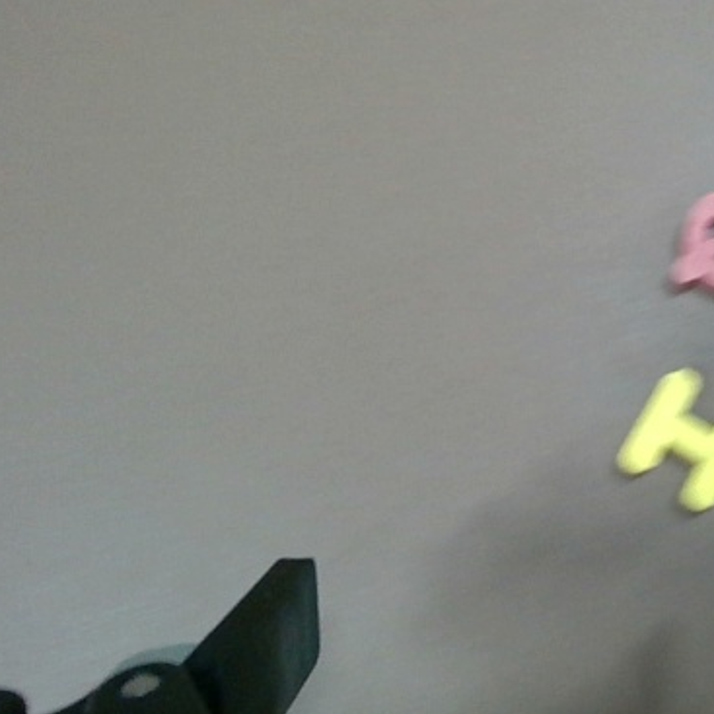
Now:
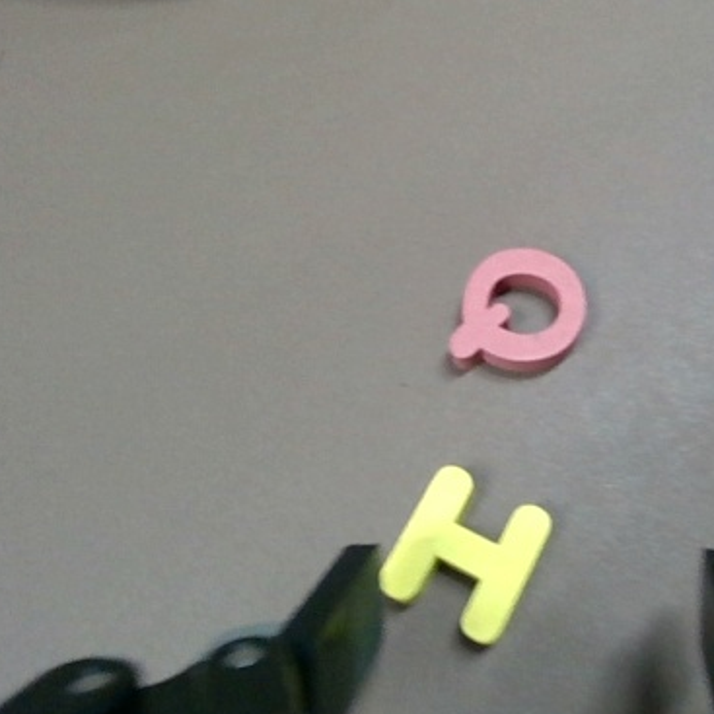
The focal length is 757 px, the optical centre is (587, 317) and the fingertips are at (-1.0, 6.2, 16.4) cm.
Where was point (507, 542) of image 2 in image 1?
out of view
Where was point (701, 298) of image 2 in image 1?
out of view
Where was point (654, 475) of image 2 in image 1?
out of view
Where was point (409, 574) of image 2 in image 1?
[644, 452]
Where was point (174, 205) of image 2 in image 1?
[434, 130]
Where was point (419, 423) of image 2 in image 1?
[648, 332]
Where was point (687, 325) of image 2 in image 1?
out of view
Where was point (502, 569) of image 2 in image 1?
out of view
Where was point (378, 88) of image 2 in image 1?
[601, 30]
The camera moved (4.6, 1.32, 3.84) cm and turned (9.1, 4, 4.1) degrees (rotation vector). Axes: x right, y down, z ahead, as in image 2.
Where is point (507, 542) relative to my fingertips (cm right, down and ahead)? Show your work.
Same point in image 1: out of view, so can't triangulate
Depth by eye ~ 17.0 cm
Right of the camera = (x - centre x) * depth / focal length = (507 - 587) * 17.0 / 757 = -1.8 cm
Down from the camera = (y - centre y) * depth / focal length = (542 - 317) * 17.0 / 757 = 5.1 cm
Offset = (right, down, depth) - fingertips = (-1.8, 5.1, 17.0) - (-1.0, 6.2, 16.4) = (-0.8, -1.1, 0.6) cm
Between the fingers? maybe
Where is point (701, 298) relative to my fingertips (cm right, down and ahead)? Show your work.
Same point in image 1: out of view, so can't triangulate
Depth by eye ~ 21.0 cm
Right of the camera = (x - centre x) * depth / focal length = (701 - 587) * 21.0 / 757 = 3.2 cm
Down from the camera = (y - centre y) * depth / focal length = (298 - 317) * 21.0 / 757 = -0.5 cm
Offset = (right, down, depth) - fingertips = (3.2, -0.5, 21.0) - (-1.0, 6.2, 16.4) = (4.2, -6.7, 4.6) cm
Between the fingers? no
